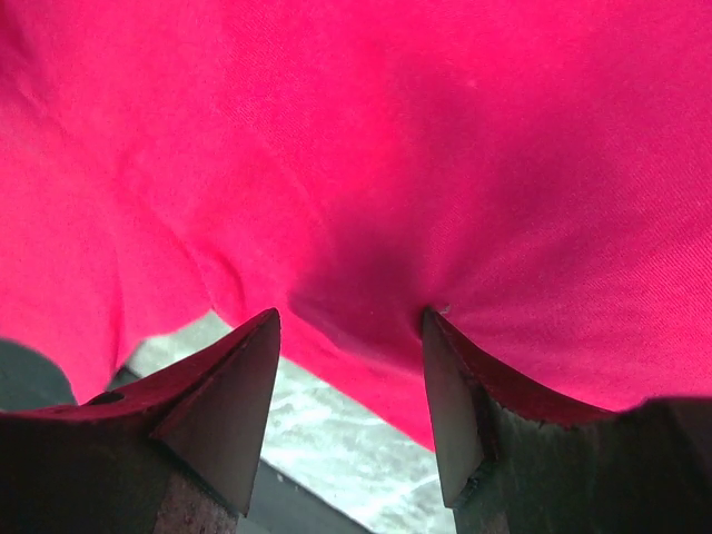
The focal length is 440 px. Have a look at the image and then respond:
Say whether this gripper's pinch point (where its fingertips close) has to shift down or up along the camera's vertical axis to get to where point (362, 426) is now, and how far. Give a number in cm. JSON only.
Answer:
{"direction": "down", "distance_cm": 5.6}

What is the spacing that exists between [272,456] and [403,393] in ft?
0.352

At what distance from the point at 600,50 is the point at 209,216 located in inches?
4.75

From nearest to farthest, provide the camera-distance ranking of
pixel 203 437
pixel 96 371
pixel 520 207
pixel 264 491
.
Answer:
pixel 203 437 < pixel 520 207 < pixel 96 371 < pixel 264 491

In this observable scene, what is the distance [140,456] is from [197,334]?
0.134 meters

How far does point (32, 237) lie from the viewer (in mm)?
173

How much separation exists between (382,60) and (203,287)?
10.8cm

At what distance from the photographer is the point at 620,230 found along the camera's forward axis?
11.7 centimetres

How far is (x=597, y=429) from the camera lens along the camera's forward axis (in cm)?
4.1

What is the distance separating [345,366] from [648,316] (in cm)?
10.6

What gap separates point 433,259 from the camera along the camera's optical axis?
135 mm

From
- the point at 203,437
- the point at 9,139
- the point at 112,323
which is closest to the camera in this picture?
the point at 203,437

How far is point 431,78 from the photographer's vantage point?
0.105m

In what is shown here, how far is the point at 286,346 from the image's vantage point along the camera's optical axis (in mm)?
174

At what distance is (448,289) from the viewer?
0.140 meters

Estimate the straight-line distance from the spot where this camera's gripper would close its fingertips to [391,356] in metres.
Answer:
0.026

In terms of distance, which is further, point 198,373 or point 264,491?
point 264,491

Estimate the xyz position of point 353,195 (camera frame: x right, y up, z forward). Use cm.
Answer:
(-0.3, 2.1, 12.9)

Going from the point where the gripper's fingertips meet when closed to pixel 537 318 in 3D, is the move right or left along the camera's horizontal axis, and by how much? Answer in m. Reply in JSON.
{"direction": "right", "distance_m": 0.059}

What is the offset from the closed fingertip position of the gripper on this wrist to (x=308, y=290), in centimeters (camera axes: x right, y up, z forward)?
(-1.4, 0.9, 0.5)

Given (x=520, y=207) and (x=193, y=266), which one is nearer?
(x=520, y=207)

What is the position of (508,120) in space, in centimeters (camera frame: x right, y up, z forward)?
(3.6, 3.6, 10.8)

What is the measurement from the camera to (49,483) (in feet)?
0.153

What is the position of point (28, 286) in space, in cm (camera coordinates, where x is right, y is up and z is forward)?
(-14.9, -1.0, 19.1)

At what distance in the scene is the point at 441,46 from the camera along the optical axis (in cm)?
10.0

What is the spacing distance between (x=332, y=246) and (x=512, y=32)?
0.255 ft

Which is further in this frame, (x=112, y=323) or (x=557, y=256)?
(x=112, y=323)
